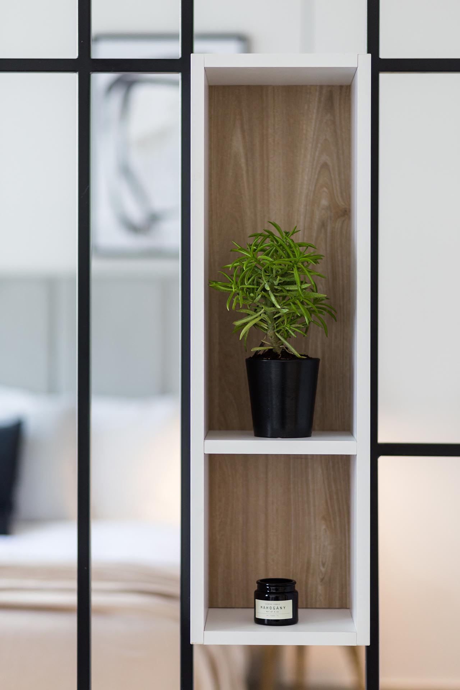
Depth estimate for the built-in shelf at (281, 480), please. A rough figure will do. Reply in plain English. I'd say 1.8 m.
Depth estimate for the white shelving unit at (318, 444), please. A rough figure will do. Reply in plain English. I'd say 1.6 m.
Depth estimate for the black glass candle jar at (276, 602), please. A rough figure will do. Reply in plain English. I'd say 1.6 m.
